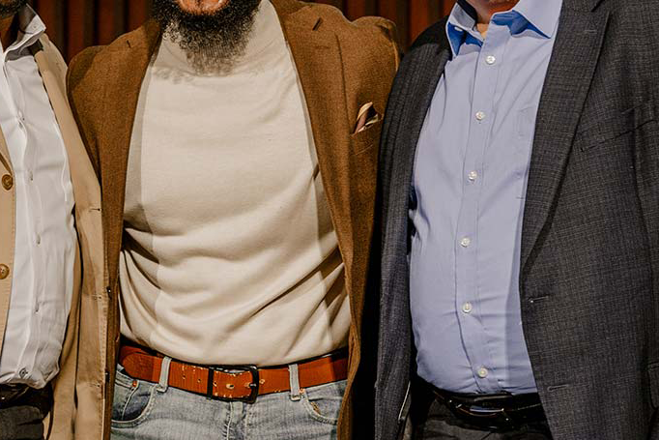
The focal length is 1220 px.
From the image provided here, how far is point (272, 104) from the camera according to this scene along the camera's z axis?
2.23 meters

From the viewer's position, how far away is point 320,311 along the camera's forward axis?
7.15ft

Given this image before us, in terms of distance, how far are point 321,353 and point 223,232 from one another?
0.90 feet

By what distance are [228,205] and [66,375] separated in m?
0.42

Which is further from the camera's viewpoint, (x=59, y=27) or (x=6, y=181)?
(x=59, y=27)

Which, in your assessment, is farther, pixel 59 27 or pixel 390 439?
pixel 59 27

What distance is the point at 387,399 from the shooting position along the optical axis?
196 centimetres

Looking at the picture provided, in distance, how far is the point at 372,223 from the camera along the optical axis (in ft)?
7.22

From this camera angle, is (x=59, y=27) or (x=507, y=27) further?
(x=59, y=27)

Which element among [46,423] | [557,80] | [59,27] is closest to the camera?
[557,80]

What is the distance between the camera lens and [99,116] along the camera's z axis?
227 centimetres

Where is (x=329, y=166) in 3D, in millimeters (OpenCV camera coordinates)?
(0, -93, 2139)

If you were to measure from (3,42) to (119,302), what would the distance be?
0.53 metres

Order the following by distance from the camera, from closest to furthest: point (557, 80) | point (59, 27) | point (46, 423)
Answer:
point (557, 80) < point (46, 423) < point (59, 27)

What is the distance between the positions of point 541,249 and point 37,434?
36.0 inches

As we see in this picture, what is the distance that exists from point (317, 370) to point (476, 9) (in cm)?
68

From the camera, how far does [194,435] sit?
2.12 metres

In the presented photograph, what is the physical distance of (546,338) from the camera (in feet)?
5.77

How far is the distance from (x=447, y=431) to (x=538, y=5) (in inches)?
27.1

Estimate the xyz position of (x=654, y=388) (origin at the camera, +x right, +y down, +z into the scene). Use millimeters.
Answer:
(465, 240, 1787)

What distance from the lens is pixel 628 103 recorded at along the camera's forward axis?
1802 millimetres

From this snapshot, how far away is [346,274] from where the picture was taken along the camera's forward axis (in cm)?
215

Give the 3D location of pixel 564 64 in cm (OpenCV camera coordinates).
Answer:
(35, -23, 184)
